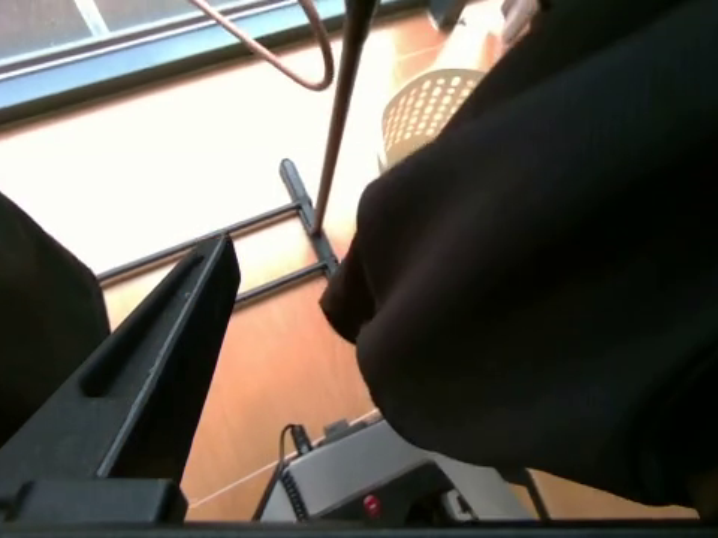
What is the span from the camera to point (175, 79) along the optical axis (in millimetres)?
1333

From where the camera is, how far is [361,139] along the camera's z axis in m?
1.420

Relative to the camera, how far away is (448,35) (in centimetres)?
157.3

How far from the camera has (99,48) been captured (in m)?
1.222

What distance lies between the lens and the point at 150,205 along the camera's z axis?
1249 mm

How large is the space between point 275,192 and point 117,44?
524mm

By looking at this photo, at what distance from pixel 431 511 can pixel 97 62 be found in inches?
50.60

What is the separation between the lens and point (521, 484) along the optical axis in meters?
0.939

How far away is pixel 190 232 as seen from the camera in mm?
1245

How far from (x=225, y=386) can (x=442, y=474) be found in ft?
1.787

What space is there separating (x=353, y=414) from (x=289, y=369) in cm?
18.9

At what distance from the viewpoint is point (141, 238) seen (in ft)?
4.030

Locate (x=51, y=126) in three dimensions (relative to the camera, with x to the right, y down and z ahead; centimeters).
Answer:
(-77.1, -35.9, 125.0)

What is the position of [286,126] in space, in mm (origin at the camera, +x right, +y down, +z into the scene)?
(-201, -396, 1357)

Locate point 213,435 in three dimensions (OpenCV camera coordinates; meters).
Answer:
(-0.332, 0.379, 1.120)

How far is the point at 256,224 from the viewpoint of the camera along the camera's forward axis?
127.8 centimetres

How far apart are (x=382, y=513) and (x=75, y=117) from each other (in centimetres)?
119.1

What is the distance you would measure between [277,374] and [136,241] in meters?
0.479
